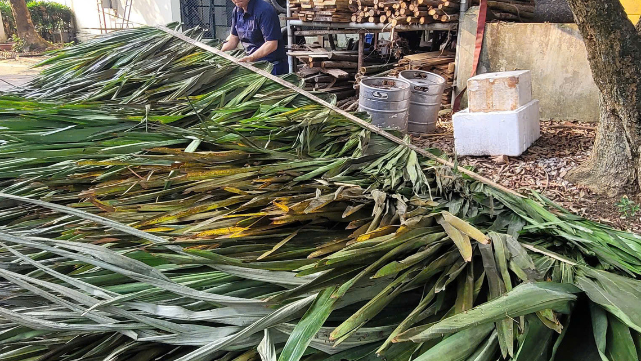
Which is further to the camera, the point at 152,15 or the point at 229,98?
the point at 152,15

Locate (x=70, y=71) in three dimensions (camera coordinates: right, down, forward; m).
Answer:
(-1.80, -0.79, 3.23)

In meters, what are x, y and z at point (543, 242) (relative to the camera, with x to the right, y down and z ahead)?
(0.72, 0.20, 1.40)

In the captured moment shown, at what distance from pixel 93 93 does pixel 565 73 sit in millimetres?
4363

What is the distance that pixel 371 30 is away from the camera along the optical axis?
6182 millimetres

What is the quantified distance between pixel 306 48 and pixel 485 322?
712 centimetres

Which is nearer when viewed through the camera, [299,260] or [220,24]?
[299,260]

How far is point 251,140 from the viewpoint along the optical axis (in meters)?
2.02

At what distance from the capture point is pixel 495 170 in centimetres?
366

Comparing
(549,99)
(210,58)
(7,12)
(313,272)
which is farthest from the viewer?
(7,12)

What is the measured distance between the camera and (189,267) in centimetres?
121

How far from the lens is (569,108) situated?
4512 millimetres

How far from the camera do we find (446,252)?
1.22m

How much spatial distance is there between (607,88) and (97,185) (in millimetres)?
3004

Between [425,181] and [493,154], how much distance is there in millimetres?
2443

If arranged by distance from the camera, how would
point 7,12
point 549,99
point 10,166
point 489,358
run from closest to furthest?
1. point 489,358
2. point 10,166
3. point 549,99
4. point 7,12

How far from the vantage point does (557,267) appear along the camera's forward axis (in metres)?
1.16

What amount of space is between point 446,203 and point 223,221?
0.80 m

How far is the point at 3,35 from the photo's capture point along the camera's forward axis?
49.9 ft

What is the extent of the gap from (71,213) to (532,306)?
4.41 feet

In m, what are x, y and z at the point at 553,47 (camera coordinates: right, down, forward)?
(2.46, -1.41, 4.45)

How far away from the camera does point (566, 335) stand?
99cm

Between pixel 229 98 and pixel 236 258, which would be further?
pixel 229 98
